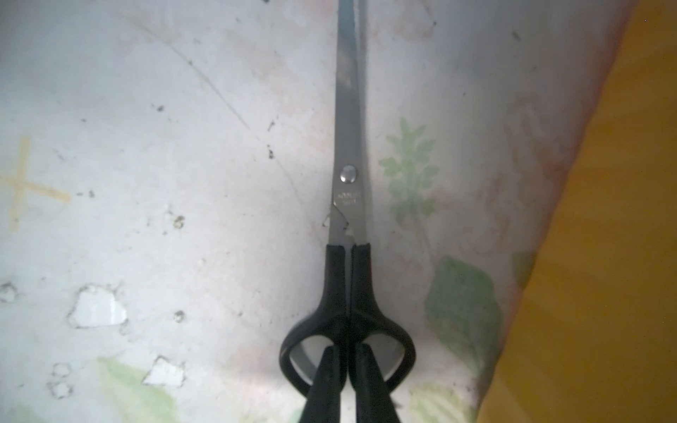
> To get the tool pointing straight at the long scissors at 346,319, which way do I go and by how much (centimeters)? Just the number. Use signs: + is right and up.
(0.2, 1.5)
